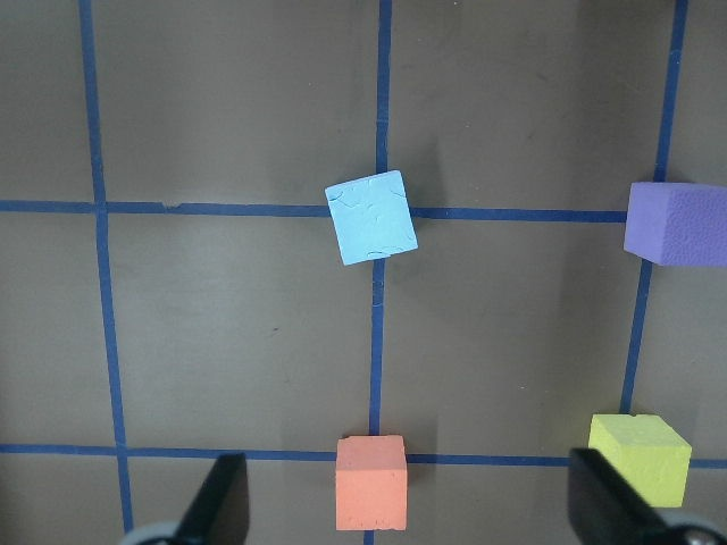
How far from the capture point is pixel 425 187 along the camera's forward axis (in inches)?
17.88

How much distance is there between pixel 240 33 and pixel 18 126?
206mm

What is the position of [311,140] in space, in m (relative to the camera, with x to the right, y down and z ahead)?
(-0.046, -0.112, 0.446)

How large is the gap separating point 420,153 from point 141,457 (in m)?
0.393

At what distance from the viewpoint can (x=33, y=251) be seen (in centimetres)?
47.0

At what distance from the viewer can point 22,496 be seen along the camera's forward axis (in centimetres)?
52.8

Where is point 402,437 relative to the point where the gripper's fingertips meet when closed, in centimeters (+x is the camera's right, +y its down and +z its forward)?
(2.4, 10.1, 34.7)

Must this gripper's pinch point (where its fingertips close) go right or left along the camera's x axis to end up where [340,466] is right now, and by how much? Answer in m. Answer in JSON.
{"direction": "left", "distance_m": 0.034}

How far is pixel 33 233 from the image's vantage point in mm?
466

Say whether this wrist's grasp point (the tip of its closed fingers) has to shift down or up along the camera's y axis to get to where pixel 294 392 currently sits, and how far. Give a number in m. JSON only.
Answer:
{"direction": "down", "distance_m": 0.055}

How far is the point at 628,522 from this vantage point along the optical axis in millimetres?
111

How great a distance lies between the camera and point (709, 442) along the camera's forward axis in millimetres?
506

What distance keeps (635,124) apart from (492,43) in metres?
0.138

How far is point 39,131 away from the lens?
44.6 centimetres

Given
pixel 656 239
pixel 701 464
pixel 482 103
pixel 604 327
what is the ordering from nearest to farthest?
pixel 656 239, pixel 482 103, pixel 604 327, pixel 701 464

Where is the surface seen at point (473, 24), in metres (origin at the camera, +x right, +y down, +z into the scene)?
(0.086, -0.199, 0.424)

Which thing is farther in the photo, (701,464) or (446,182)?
(701,464)

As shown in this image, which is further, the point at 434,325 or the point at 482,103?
the point at 434,325

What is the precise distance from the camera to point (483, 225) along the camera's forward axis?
0.461 metres

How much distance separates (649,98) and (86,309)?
522 mm

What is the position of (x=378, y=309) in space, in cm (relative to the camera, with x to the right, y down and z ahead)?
(1.2, 3.3, 47.9)

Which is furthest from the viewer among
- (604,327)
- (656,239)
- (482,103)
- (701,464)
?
(701,464)

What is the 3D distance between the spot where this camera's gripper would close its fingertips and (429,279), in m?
0.320

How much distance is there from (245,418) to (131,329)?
0.442ft

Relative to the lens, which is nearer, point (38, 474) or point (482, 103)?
point (482, 103)

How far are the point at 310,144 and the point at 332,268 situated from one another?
109 mm

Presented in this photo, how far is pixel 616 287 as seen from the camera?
1.549 feet
